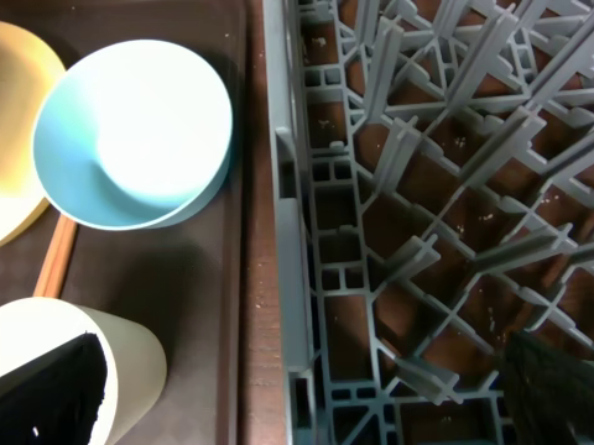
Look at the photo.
Input: If you want to line up with the rack at pixel (460, 186), is it a left or a right move?
Output: right
Input: what is distance of the cup at pixel (11, 335) to the camera
I need it in inches. A rough figure will do.
Output: 7
Input: Work out how far left or right the cup at pixel (11, 335) is from the claw. I need it in inches. A rough figure will do. Count left as positive.
Output: 5
Input: what's the forward distance to the rack at pixel (460, 186) from the fingertips along the gripper's pointing direction
I need it in inches. A rough figure will do.
Output: 6
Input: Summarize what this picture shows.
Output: A gray plastic dish rack with prongs sits beside a dark brown tray holding a light blue cup, a cream-colored cup, a yellow dish and a thin orange-brown stick, with black gripper fingers at the lower edges.
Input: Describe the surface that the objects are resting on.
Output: The objects are on a brown surface, with some of them in a dark brown tray.
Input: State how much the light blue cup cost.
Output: Can't tell from the photo.
